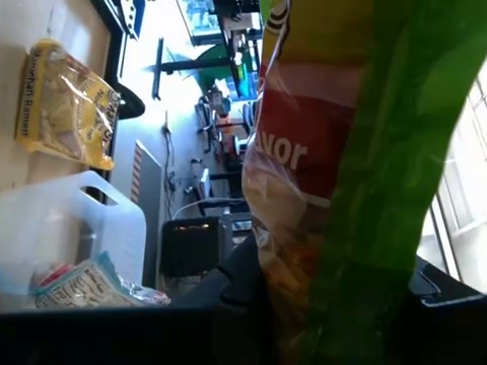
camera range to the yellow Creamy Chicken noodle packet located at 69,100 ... 34.8 cm
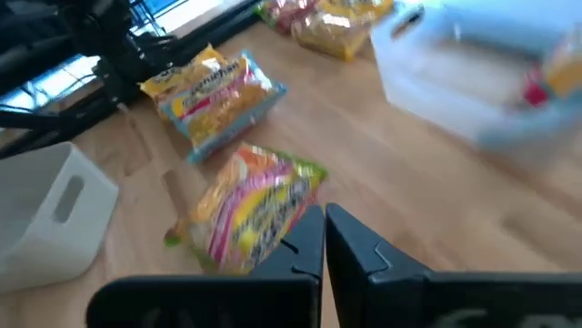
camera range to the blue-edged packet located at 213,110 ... 36.0 cm
